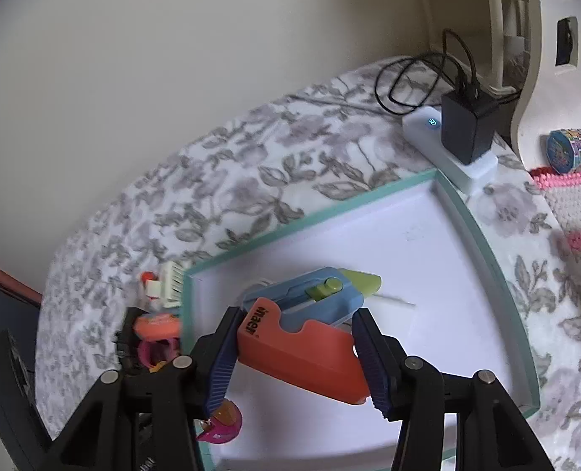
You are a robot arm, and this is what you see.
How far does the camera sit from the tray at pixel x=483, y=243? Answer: 166 millimeters
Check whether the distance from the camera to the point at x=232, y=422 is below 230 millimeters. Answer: yes
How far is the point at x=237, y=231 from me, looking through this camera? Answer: 307 millimeters
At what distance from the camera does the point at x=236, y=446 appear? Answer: 185 millimeters
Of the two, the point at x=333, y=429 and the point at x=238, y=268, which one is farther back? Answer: the point at x=238, y=268
